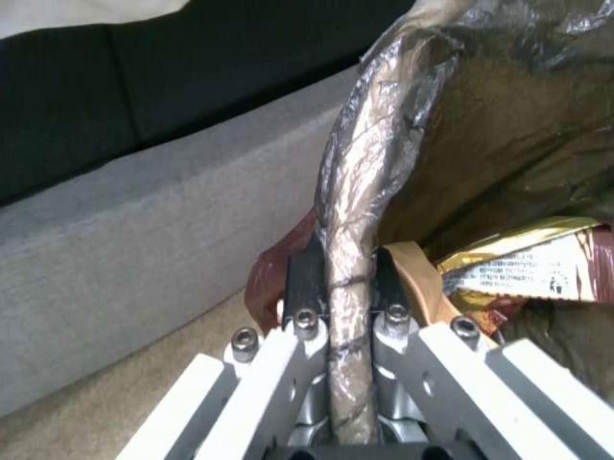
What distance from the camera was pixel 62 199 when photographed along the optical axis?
289 millimetres

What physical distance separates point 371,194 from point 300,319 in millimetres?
40

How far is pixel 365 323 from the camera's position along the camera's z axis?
3.99 inches

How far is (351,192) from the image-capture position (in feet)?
0.352

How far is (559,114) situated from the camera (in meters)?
0.153

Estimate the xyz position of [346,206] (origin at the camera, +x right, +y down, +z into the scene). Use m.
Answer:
(0.014, -0.007, 0.107)

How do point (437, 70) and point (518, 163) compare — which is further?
point (518, 163)

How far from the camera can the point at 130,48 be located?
0.268 m

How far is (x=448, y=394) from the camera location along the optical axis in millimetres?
76

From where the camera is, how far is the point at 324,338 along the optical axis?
0.323 feet

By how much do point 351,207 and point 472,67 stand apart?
0.233 ft

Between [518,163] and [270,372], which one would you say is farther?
[518,163]

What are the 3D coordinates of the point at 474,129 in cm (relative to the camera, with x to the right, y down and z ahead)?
(8.5, -3.9, 15.6)

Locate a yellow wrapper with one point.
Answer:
(531, 259)

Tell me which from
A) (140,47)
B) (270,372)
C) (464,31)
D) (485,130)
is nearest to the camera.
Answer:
(270,372)

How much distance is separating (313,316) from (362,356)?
0.060 ft

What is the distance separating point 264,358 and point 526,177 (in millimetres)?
184

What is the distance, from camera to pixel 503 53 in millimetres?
123
